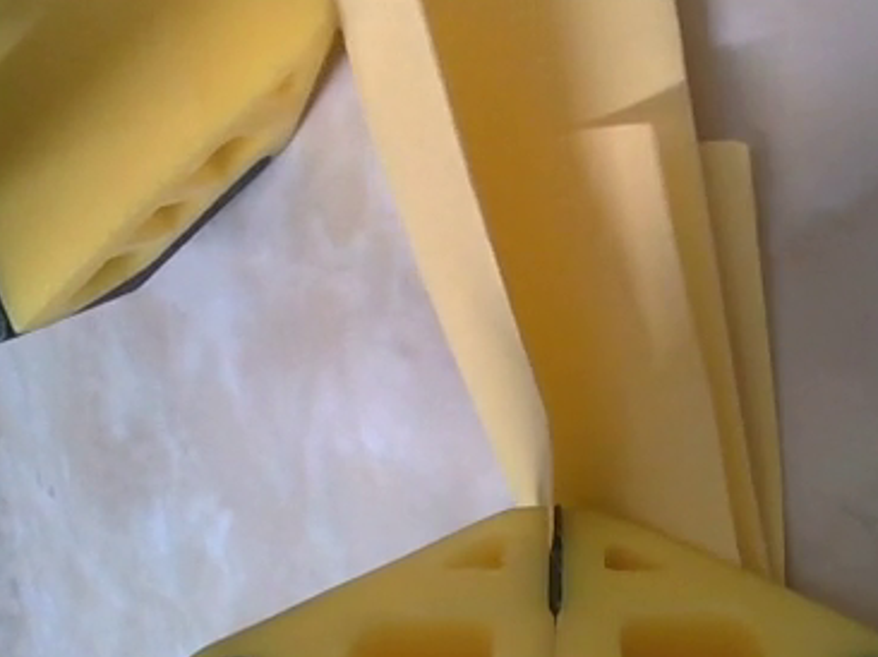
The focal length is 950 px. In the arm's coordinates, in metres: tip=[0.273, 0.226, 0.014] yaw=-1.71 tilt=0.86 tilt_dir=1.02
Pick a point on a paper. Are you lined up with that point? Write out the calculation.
Paper: at (728, 159)
Spot straight below the gripper: (596, 543)
Offset right in the picture ≈ 0.016 m
Offset up in the picture ≈ 0.041 m
Picture right, in the arm's axes = (cos(yaw), sin(yaw)) = (cos(-1.71), sin(-1.71)) = (-0.139, -0.990)
Picture up, in the arm's axes = (-sin(yaw), cos(yaw)) = (0.990, -0.139)
Move = offset right * picture right + offset up * picture up = 0.016 * (-0.139, -0.990) + 0.041 * (0.990, -0.139) = (0.038, -0.022) m
Target = tip + move = (0.273, 0.226) + (0.038, -0.022) = (0.311, 0.204) m
Distance to move = sqrt(0.038^2 + (-0.022)^2) = 0.044 m
Lined up (within 0.02 m)? 0.044 >= 0.02, so no
